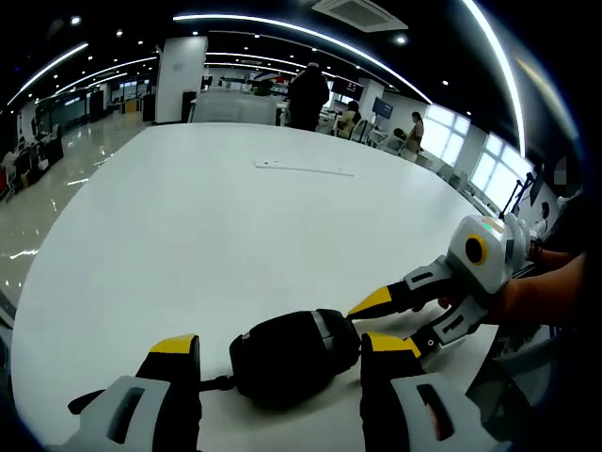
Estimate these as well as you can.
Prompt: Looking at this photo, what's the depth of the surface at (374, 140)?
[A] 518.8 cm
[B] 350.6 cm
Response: [B]

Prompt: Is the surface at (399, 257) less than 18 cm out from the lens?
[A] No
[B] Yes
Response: [A]

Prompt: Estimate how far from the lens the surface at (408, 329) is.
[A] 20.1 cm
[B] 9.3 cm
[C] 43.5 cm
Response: [A]

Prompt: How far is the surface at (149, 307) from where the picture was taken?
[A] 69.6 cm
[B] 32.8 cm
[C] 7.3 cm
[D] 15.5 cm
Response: [D]

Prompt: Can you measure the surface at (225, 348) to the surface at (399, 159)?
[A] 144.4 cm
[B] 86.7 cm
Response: [A]

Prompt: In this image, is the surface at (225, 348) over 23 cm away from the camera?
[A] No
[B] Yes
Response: [A]

